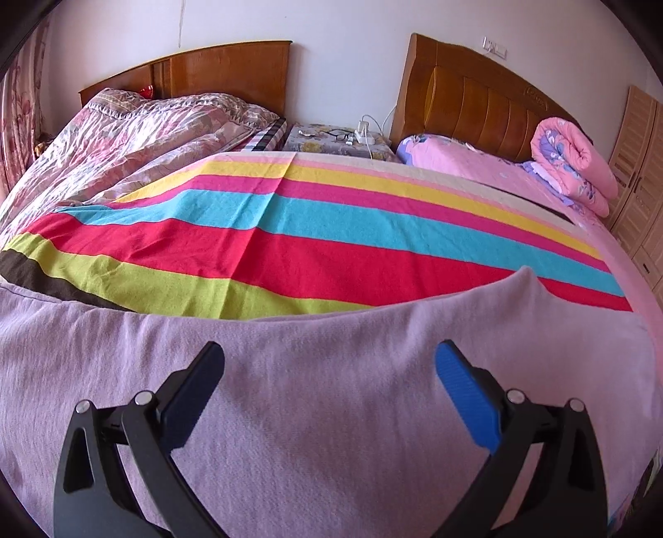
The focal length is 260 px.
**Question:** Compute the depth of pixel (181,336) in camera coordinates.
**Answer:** About 12.5 cm.

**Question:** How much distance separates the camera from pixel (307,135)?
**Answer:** About 108.2 cm.

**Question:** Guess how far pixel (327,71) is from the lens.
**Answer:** About 104.6 cm.

